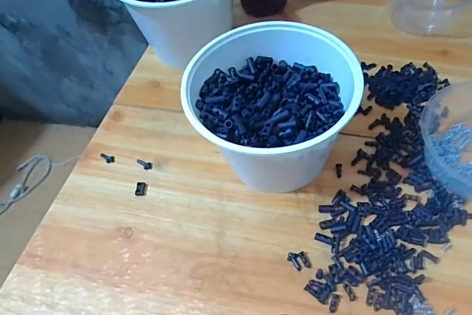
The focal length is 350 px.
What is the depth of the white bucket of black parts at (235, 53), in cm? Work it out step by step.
Endpoints: (179, 96), (363, 96)
Physical size: about 19.8 cm
Size in the image = 363 - 179 = 184 px
Depth = focal length * physical size / size in the image = 350 * 19.8 / 184 = 37.7 cm
